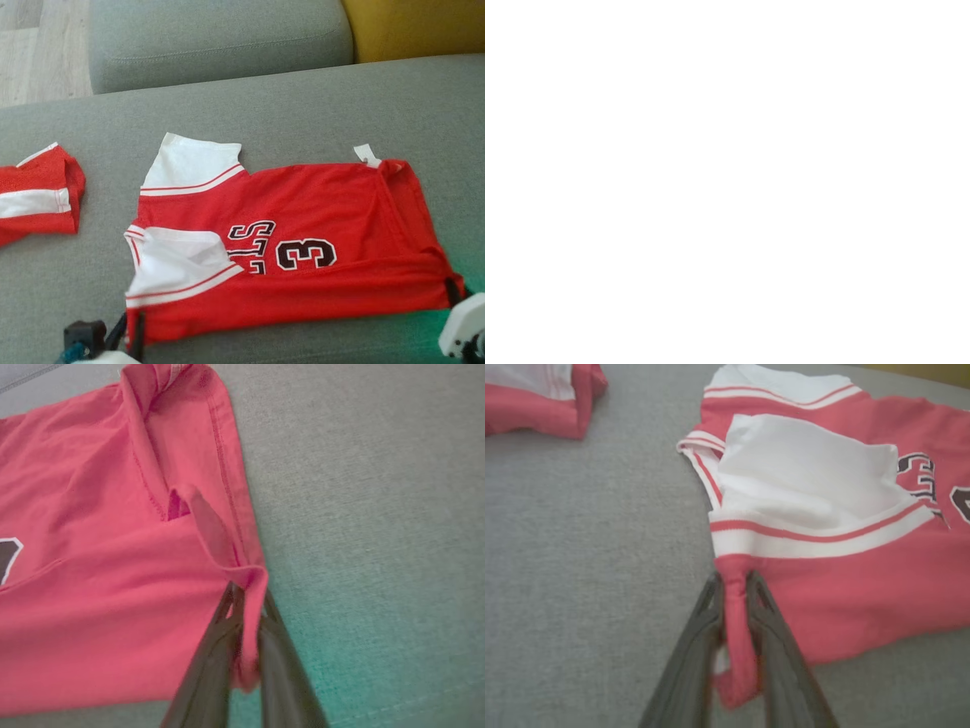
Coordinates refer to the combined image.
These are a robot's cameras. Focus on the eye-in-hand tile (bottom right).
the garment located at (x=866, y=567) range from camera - 13 cm
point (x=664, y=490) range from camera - 16 cm
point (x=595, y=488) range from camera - 16 cm
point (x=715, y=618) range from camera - 8 cm
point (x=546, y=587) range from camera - 12 cm
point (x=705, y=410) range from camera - 21 cm
